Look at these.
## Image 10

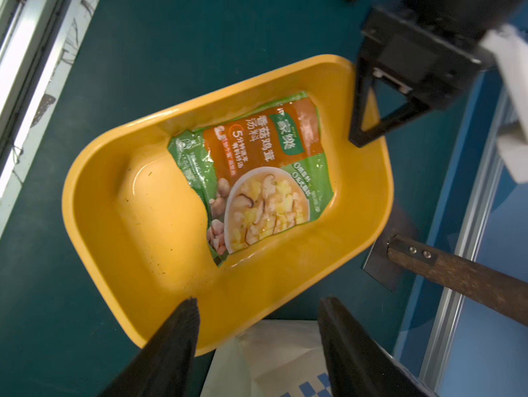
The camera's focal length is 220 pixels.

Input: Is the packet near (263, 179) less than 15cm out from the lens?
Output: no
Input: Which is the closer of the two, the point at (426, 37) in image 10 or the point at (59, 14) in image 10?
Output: the point at (426, 37) in image 10
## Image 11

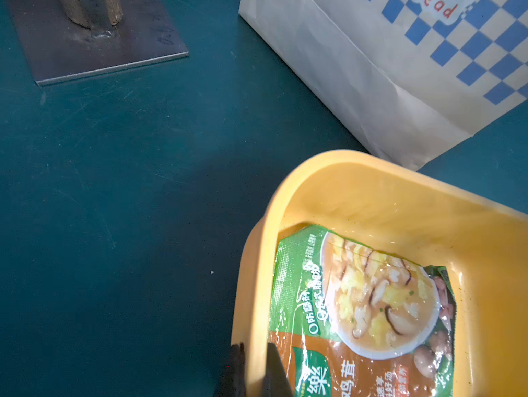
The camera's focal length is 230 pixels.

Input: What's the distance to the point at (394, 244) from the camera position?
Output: 18.0cm
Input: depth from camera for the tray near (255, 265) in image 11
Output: 8.1cm
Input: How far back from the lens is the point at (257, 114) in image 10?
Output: 21.4cm
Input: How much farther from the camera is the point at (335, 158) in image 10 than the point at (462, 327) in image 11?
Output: 7.1cm
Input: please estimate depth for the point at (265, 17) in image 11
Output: 25.7cm
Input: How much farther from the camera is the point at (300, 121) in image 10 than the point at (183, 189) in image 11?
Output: 3.8cm
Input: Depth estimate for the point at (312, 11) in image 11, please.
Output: 21.7cm
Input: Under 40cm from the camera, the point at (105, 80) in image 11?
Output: yes
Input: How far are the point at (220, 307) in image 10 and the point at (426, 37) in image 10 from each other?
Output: 23.5cm
